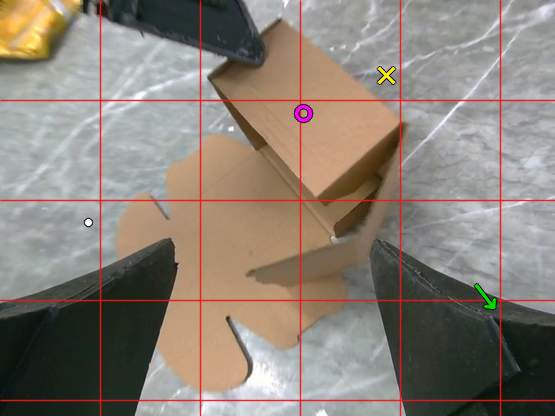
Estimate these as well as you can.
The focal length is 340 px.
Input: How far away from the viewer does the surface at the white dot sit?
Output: ~325 millimetres
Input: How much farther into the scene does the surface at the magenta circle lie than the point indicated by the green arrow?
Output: ~115 millimetres
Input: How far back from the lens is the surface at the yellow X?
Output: ~298 millimetres
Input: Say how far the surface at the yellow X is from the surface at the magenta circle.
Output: ~146 millimetres
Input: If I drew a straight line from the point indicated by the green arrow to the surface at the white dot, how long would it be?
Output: ~342 millimetres
